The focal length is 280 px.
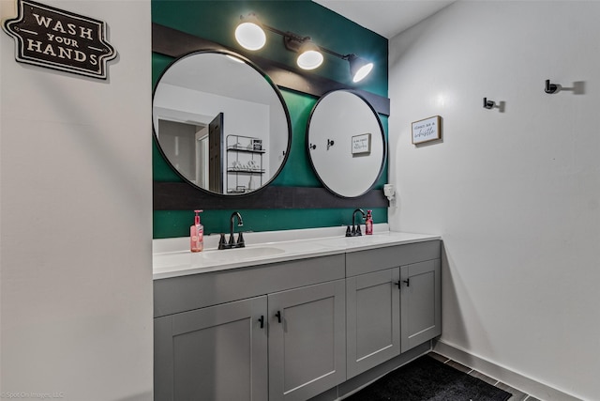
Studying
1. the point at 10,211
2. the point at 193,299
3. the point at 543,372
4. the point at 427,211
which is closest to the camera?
the point at 10,211

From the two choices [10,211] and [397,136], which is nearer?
[10,211]

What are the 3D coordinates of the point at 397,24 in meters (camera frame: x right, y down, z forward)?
(0.85, -1.54, 2.48)

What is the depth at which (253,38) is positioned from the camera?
188 cm

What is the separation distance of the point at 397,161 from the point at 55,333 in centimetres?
253

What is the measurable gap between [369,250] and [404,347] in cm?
79

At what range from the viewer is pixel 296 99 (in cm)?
215

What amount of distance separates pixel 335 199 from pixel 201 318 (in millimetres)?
1437

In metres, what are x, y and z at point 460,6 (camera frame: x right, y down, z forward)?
(1.22, -1.47, 2.15)

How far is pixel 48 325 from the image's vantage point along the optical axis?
0.72 m

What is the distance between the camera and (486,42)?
6.56 ft

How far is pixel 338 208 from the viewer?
7.85 ft

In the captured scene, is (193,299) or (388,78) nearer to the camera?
(193,299)

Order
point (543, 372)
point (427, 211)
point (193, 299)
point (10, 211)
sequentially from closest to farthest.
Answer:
point (10, 211), point (193, 299), point (543, 372), point (427, 211)

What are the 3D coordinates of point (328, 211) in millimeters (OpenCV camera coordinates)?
(236, 93, 2336)

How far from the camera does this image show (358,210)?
2445 millimetres

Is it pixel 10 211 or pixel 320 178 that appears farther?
pixel 320 178

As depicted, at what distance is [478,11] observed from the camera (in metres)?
2.04

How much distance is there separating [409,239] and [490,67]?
132 cm

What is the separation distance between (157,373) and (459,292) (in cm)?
205

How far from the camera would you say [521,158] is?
71.4 inches

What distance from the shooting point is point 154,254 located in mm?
1561

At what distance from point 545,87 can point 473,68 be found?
0.51m
